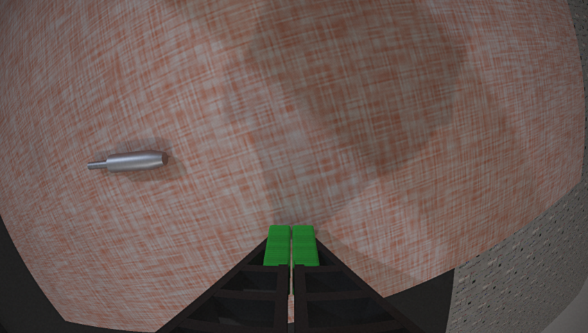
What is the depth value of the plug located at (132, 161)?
In this image, the depth of the plug located at (132, 161) is roughly 89 millimetres.

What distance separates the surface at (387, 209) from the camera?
The image puts the surface at (387, 209) at a depth of 108 millimetres.

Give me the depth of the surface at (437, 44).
The distance from the camera to the surface at (437, 44) comes out to 87 millimetres.

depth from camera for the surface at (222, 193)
The surface at (222, 193) sits 103 millimetres from the camera.

